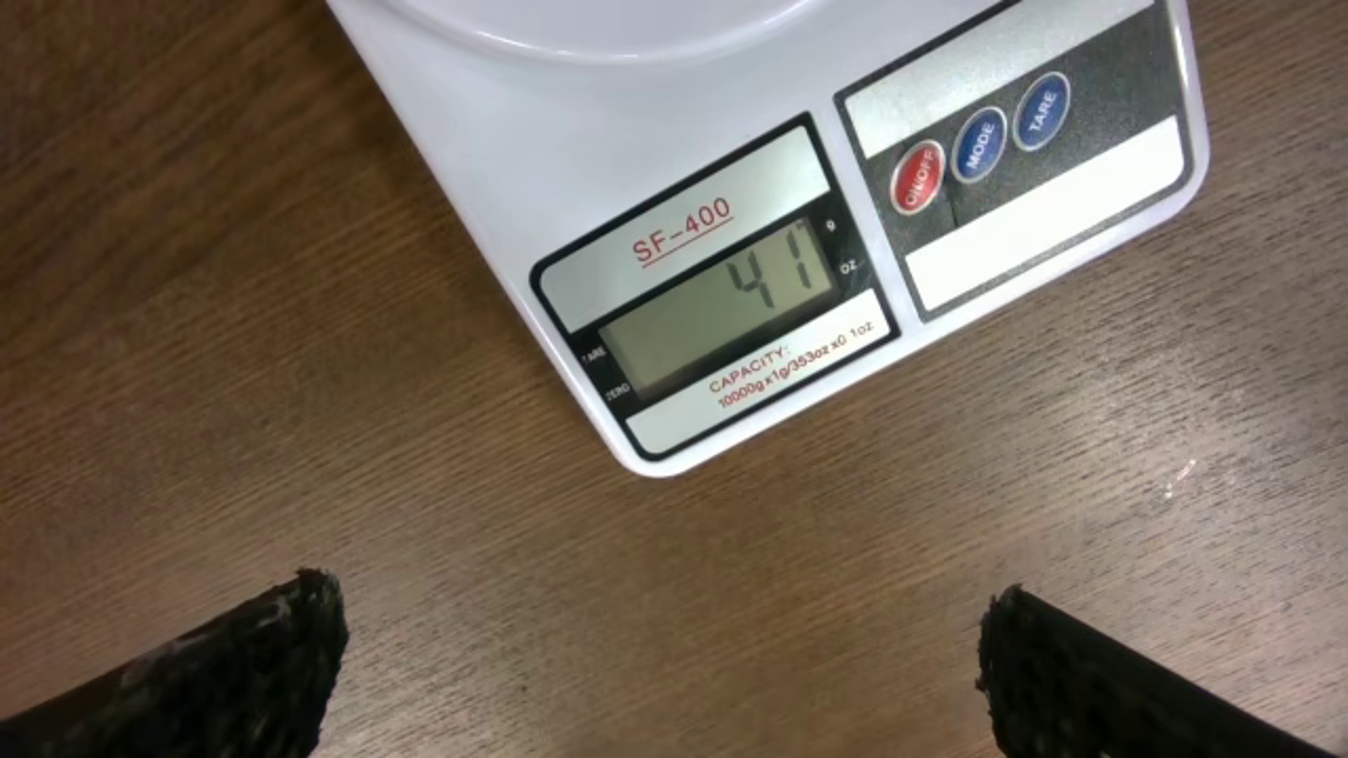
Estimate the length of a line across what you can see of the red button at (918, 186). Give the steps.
Physical size ≈ 1.4 cm
Endpoints: (918, 144), (918, 211)
Size in pixels = 211 − 144 = 67 px
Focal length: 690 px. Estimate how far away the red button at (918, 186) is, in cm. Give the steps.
Depth = focal length × physical size / size in pixels = 690 × 1.4 / 67 = 14.4 cm
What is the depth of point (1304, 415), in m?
0.188
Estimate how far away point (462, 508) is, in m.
0.186
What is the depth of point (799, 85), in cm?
13.8
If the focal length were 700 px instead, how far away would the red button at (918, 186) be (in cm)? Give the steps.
Depth = focal length × physical size / size in pixels = 700 × 1.4 / 67 = 14.6 cm
